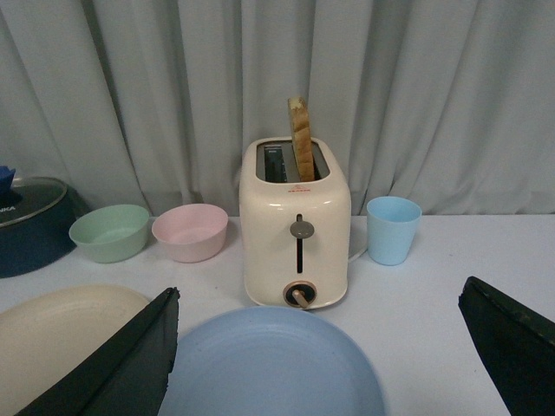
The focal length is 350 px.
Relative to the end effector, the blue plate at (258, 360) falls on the left.
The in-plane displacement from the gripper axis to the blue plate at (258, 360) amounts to 2.9 centimetres left and 25.2 centimetres down.
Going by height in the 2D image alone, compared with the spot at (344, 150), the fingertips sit lower.
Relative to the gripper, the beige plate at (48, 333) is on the left.
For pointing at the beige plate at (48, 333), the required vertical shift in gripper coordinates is down.
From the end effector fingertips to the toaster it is 25.2 centimetres.
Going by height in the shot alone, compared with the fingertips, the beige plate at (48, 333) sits lower.
